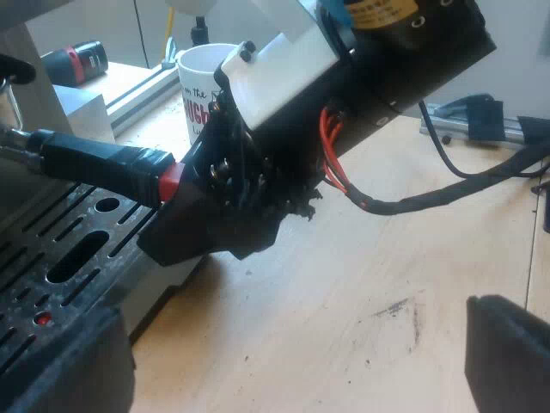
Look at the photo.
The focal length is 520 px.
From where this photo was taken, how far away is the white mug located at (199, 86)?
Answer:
0.530 m
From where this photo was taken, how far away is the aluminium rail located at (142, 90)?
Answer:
0.645 m
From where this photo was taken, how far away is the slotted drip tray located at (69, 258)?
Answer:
0.372 m
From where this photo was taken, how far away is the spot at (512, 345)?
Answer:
0.097 m
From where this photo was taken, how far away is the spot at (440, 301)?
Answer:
0.408 m
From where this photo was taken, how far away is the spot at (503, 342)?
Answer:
0.100 m
